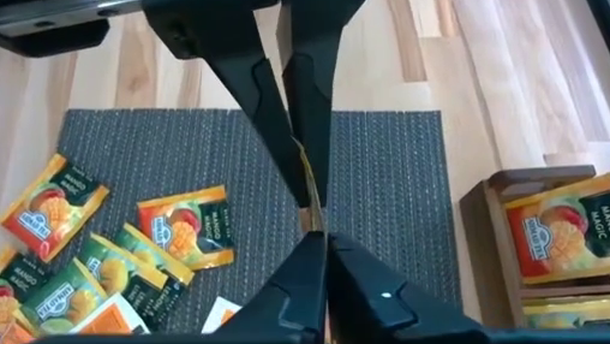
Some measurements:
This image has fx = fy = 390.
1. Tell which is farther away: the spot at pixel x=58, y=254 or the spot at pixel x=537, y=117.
the spot at pixel x=537, y=117
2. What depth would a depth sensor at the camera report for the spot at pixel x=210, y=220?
about 32.8cm
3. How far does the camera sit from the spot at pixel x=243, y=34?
about 12.3cm
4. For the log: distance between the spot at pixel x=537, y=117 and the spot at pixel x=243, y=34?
about 34.5cm
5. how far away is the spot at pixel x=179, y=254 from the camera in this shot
about 31.8cm
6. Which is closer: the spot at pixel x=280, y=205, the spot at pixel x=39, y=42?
the spot at pixel x=39, y=42
